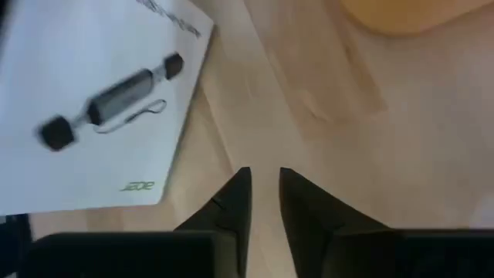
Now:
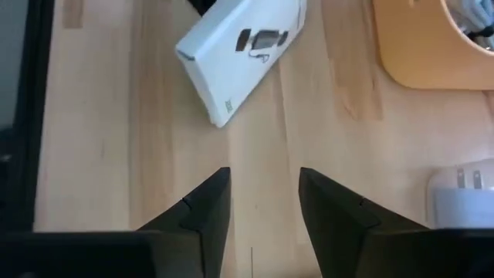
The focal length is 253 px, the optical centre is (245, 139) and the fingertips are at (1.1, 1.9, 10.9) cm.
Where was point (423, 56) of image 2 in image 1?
out of view
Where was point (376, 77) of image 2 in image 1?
[350, 40]
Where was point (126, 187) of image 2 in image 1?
out of view
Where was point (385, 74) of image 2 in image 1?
[364, 29]
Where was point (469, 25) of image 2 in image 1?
out of view
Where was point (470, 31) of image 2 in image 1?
out of view
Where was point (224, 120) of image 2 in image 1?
[154, 196]
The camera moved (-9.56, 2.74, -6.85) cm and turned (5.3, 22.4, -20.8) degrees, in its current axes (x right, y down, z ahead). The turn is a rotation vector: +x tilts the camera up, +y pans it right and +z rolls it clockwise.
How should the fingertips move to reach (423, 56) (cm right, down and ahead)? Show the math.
Same point in image 1: out of view, so can't triangulate
Depth by eye ≈ 16.8 cm
Right of the camera ≈ 12.0 cm
Down from the camera ≈ -5.6 cm
From the fingertips = (right, down, depth) − fingertips = (12.0, -5.6, 16.8) − (1.1, 1.9, 10.9) = (10.9, -7.5, 5.9) cm
Between the fingers? no
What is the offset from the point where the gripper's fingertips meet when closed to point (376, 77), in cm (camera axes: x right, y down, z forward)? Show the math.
Same point in image 1: (350, 40)
Lens distortion: small
Without the rotation = (350, 40) rotated by (-5.3, -22.4, 20.8) degrees = (267, 95)
Disparity in x = 267 − 376 = -109 px
Pixels from centre = 267 − 245 = 22 px
Depth = (focal length × move right − pixels from centre × move ahead) / disparity = (253 × (-9.56) − 22 × (-6.85)) / (-109) = (-2418.68 − (-150.7)) / (-109) = -2267.98 / (-109) = 20.8 cm
Right of the camera = (x − centre x) × depth / focal length = (376 − 245) × 20.8 / 253 = 10.8 cm
Down from the camera = (y − centre y) × depth / focal length = (77 − 139) × 20.8 / 253 = -5.1 cm
From the fingertips = (right, down, depth) − fingertips = (10.8, -5.1, 20.8) − (1.1, 1.9, 10.9) = (9.7, -7.0, 9.9) cm
Between the fingers? no
